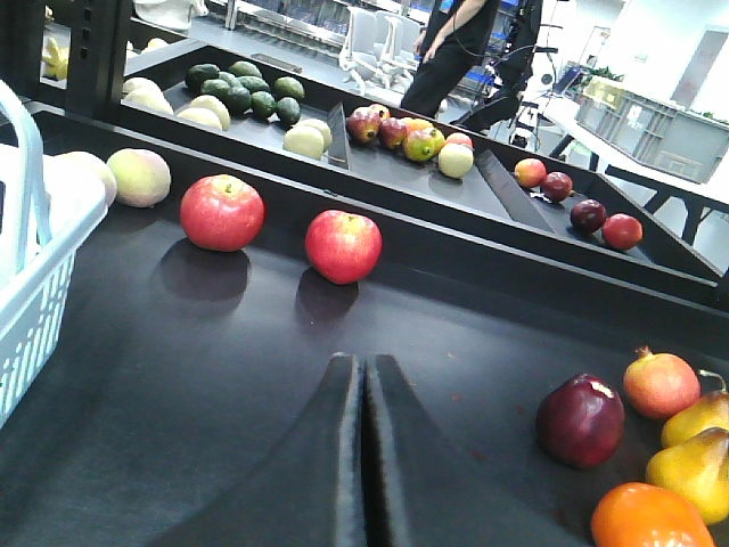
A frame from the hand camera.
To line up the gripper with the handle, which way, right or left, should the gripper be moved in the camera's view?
left
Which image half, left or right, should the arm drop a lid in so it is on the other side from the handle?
right
